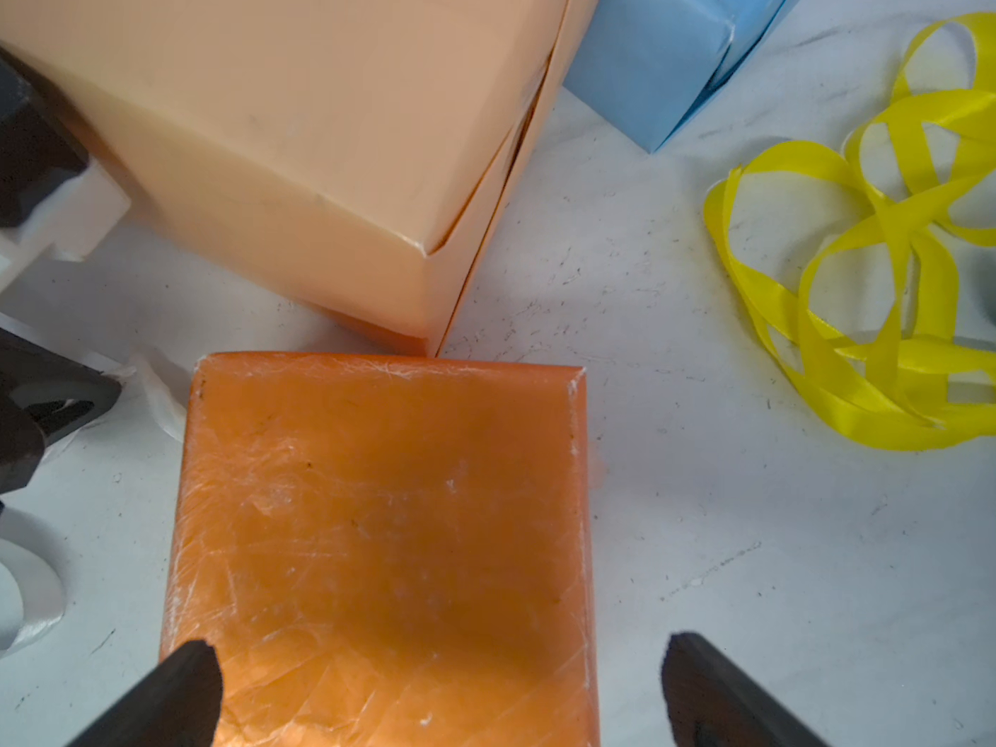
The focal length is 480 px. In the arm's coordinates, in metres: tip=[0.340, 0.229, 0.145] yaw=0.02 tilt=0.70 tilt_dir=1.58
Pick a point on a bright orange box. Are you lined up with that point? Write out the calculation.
Bright orange box: at (391, 505)
Spot straight below the gripper: (439, 617)
Gap right in the picture: about -0.014 m
Gap up in the picture: about 0.030 m
Picture right, in the arm's axes = (cos(yaw), sin(yaw)) = (cos(0.02), sin(0.02)) = (1.000, 0.020)
Picture up, in the arm's axes = (-sin(yaw), cos(yaw)) = (-0.020, 1.000)
Move = gap right * picture right + gap up * picture up = -0.014 * (1.000, 0.020) + 0.030 * (-0.020, 1.000) = (-0.015, 0.030) m
Target = tip + move = (0.340, 0.229) + (-0.015, 0.030) = (0.325, 0.259) m
Length of the move = sqrt((-0.015)^2 + 0.030^2) = 0.034 m
Lined up (within 0.02 m)? 0.034 >= 0.02, so no
